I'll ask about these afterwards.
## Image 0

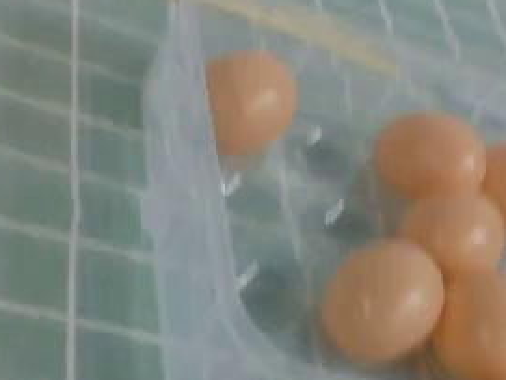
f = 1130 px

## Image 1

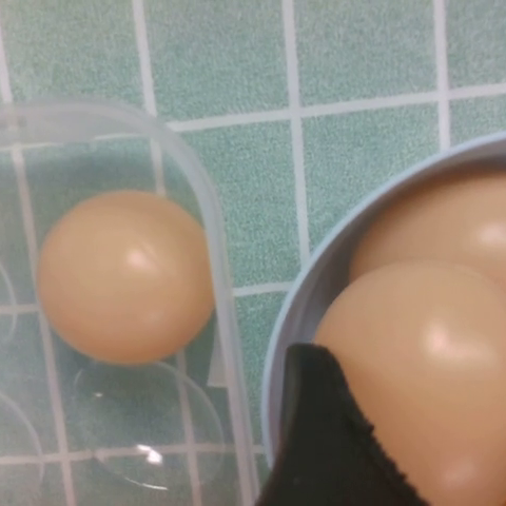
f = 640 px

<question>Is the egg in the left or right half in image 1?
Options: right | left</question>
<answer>left</answer>
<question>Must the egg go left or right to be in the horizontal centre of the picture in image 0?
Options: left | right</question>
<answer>left</answer>
